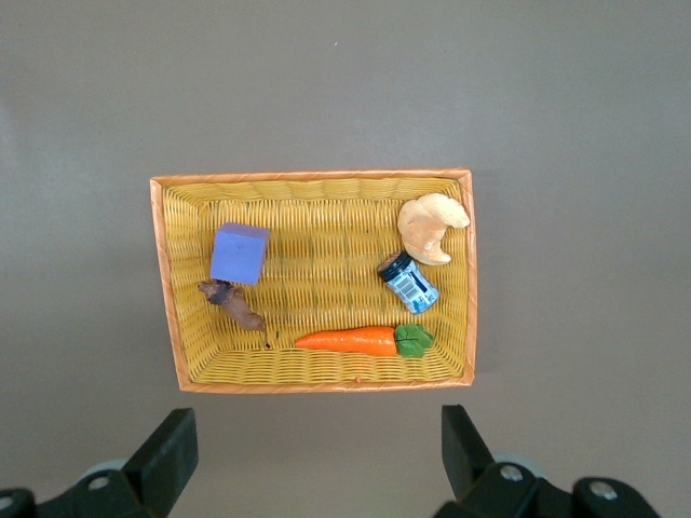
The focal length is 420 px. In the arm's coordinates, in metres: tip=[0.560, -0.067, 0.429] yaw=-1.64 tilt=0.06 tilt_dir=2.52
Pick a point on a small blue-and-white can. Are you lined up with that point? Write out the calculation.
Small blue-and-white can: pixel (410, 283)
Spot straight below the gripper: (346, 253)
Gap right in the image ≈ 0.085 m
Gap up in the image ≈ -0.033 m
Image right, in the arm's axes = (cos(yaw), sin(yaw)) = (cos(-1.64), sin(-1.64)) = (-0.069, -0.998)
Image up, in the arm's axes = (-sin(yaw), cos(yaw)) = (0.998, -0.069)
Move = gap right × image right + gap up × image up = 0.085 × (-0.069, -0.998) + (-0.033) × (0.998, -0.069) = (-0.039, -0.083) m
Goal = tip + move = (0.560, -0.067) + (-0.039, -0.083) = (0.521, -0.150) m
Distance to move = √((-0.039)² + (-0.083)²) = 0.092 m
Lined up (within 0.02 m)? 0.092 ≥ 0.02, so no
